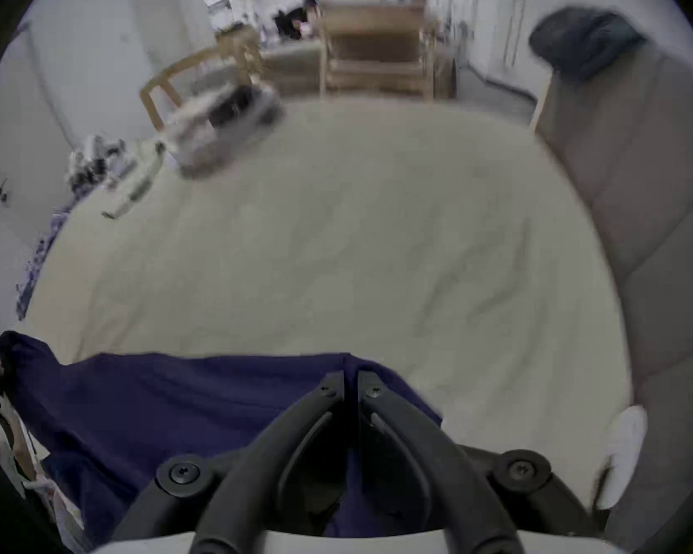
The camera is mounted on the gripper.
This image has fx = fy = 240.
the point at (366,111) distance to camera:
465mm.
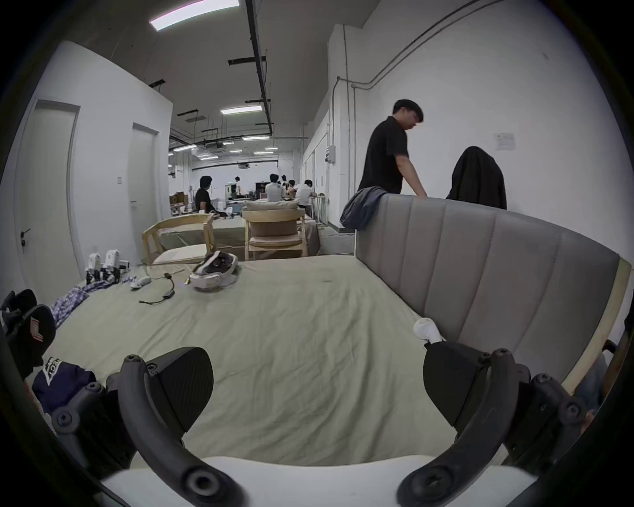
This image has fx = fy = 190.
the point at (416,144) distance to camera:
1994mm.
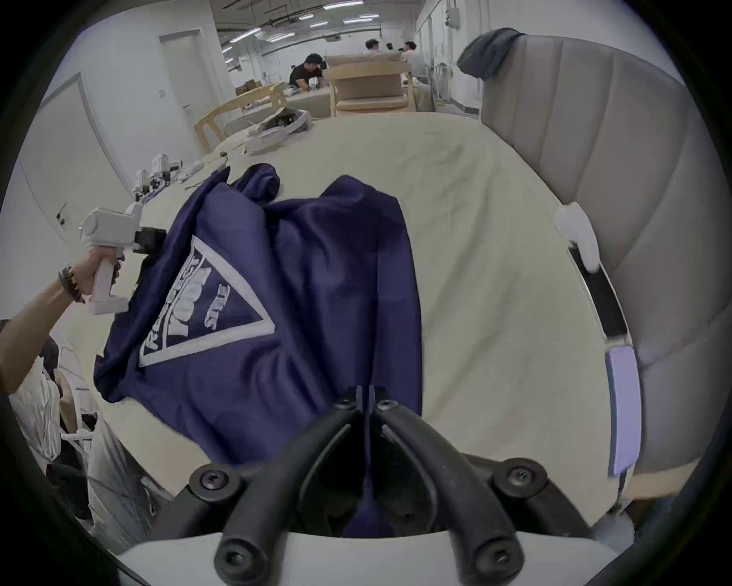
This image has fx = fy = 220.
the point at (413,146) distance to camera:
429mm.
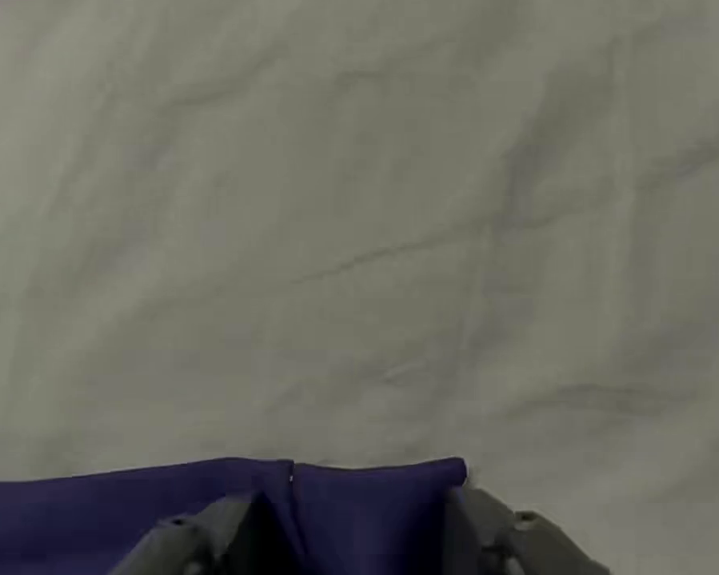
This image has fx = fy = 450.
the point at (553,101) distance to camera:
150mm.
